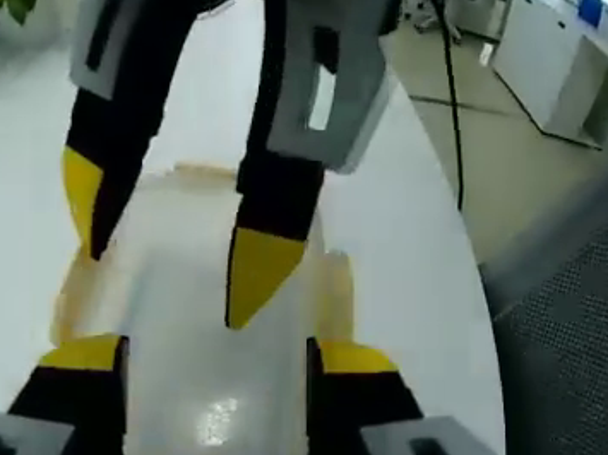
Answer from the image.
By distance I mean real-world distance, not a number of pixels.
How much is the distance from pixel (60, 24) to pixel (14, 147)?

27.2 centimetres

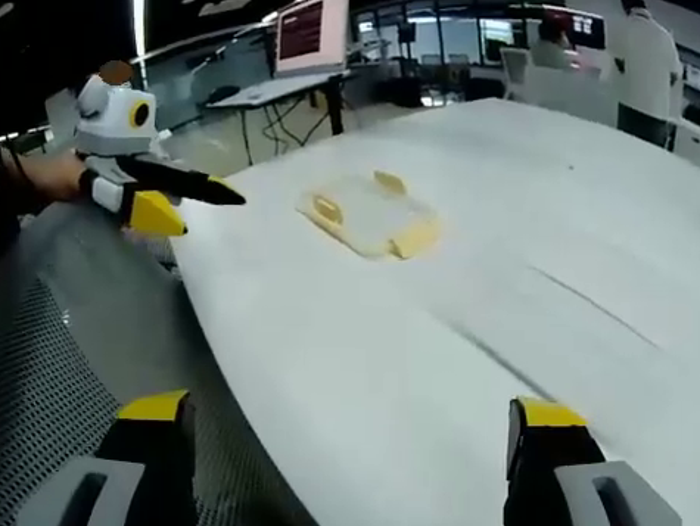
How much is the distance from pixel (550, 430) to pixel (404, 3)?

630.4 centimetres

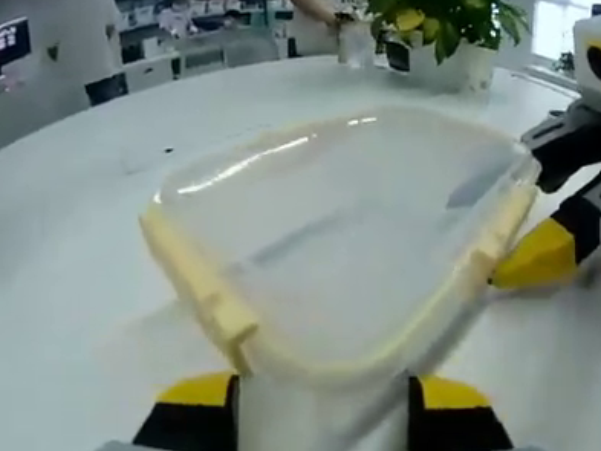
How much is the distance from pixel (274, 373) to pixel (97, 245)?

17.4 centimetres

